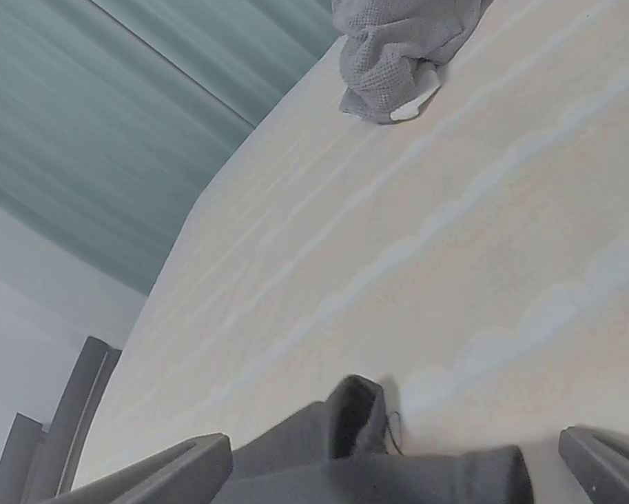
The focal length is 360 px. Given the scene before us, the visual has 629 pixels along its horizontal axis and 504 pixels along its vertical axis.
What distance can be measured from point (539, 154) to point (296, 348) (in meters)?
0.167

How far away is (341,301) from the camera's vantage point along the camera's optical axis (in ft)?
0.651

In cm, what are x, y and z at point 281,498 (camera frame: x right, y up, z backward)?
(-1.7, -9.9, -12.9)

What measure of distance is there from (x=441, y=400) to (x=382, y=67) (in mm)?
228

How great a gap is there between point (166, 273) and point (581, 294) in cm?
102.2

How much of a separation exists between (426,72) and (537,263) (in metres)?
0.210

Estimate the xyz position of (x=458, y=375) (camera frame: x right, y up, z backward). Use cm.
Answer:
(4.9, -4.3, -11.3)

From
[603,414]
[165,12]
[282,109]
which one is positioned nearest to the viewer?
[603,414]

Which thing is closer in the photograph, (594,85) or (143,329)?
(594,85)

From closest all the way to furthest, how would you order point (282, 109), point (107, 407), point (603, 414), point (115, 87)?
point (603, 414)
point (107, 407)
point (282, 109)
point (115, 87)

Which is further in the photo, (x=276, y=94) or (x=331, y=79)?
(x=276, y=94)

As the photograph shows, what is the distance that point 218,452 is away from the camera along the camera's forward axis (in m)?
0.088

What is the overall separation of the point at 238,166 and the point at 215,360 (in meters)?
0.748

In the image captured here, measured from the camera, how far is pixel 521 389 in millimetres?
91

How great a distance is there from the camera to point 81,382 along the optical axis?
1.964m

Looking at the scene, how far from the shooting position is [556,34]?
0.168 m

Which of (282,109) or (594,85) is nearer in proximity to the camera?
(594,85)

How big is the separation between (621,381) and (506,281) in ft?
0.180

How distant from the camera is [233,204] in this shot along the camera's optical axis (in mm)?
673

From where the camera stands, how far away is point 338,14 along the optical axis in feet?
0.998

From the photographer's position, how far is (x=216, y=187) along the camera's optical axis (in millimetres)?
1118

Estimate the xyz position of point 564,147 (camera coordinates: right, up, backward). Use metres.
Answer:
(0.102, 0.045, -0.123)

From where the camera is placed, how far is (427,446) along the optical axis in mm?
108
